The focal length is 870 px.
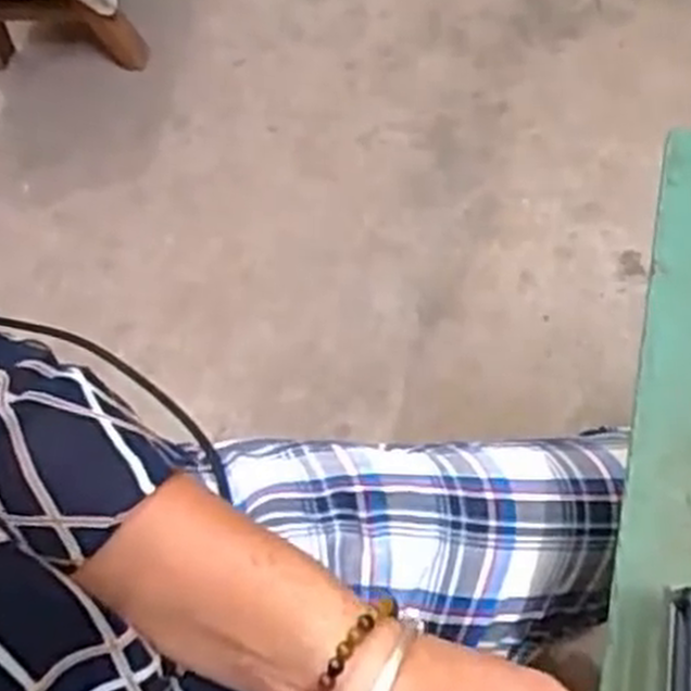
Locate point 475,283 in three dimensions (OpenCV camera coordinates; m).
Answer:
(0.176, -0.085, 1.177)

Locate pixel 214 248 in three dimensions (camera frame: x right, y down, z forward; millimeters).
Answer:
(-193, -153, 1372)

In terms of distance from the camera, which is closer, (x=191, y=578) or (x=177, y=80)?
(x=191, y=578)

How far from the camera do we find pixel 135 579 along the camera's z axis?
1.202ft

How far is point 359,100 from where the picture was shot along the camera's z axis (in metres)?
1.330

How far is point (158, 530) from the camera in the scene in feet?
1.195

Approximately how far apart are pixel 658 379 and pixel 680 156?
0.142 m

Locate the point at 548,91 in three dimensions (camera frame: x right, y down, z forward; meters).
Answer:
(0.318, -0.398, 1.308)

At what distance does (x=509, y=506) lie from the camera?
546 mm

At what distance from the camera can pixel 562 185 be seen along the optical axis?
1201 mm

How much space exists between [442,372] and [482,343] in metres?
0.077

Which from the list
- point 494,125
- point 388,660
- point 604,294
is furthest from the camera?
point 494,125

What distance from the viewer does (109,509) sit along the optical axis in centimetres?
37.1

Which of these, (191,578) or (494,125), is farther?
(494,125)

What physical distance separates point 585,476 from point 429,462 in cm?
10.0

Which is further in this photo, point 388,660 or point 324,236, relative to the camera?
point 324,236

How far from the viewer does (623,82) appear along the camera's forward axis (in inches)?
50.16

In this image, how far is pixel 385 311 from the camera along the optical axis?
1226 millimetres

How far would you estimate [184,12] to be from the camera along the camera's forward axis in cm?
153.7

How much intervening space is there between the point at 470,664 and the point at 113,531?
0.464 feet

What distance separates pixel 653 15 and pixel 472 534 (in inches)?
42.89

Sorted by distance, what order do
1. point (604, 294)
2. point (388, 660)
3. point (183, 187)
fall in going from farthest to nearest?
point (183, 187) > point (604, 294) > point (388, 660)

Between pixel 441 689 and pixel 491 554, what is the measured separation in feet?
0.710
